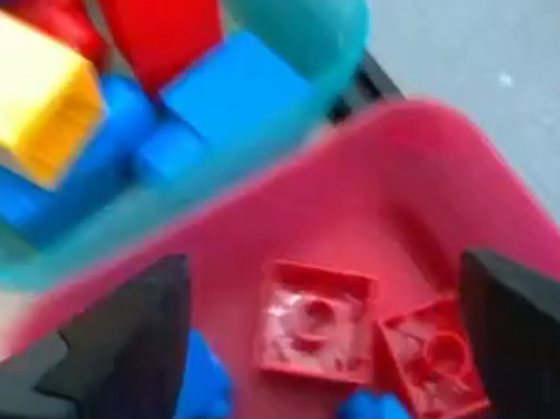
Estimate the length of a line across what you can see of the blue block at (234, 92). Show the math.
True size ≈ 3.5 cm
Endpoints: (191, 127), (278, 57)
Size in pixels = √((278 - 191)² + (127 - 57)²) = 112 px
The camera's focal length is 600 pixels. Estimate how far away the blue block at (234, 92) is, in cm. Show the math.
Depth = focal length · true size / size in pixels = 600 · 3.5 / 112 = 18.8 cm
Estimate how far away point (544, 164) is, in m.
1.16
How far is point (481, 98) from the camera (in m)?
1.21
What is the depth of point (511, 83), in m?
1.23
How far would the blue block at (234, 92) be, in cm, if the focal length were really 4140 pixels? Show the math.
Depth = focal length · true size / size in pixels = 4140 · 3.5 / 112 = 129.4 cm
